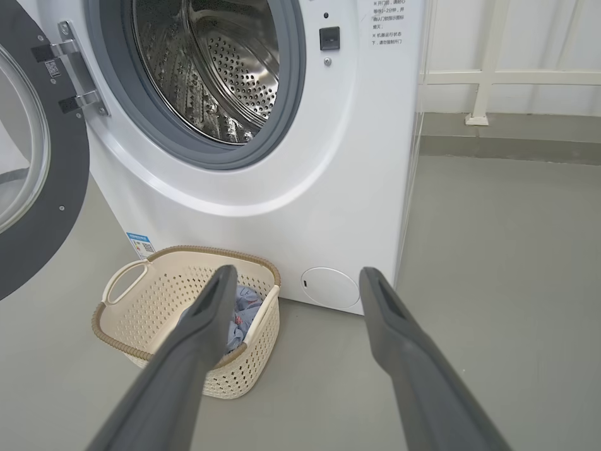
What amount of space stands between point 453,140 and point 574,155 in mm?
339

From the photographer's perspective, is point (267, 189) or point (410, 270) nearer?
point (267, 189)

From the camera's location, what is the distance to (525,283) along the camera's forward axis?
24.05 inches

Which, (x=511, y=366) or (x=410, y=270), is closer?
(x=511, y=366)

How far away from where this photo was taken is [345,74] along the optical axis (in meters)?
0.341

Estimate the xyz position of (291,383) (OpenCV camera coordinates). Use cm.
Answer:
(-1.5, 25.0, 49.6)

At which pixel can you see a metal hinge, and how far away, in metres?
(74, 76), 0.435 metres

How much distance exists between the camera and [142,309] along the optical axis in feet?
1.839

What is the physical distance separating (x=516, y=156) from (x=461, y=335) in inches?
28.61

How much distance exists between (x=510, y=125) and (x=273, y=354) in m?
1.041

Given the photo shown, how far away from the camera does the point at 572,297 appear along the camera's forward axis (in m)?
0.572

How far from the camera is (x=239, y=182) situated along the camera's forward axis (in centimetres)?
49.2

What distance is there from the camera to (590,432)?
15.80 inches

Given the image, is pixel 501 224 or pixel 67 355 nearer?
pixel 67 355

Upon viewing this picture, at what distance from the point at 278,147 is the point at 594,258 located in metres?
0.683

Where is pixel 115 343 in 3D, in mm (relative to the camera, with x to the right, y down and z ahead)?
(-266, 169, 435)

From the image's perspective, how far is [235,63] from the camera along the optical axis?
2.248ft

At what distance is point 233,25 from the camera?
64.3 cm
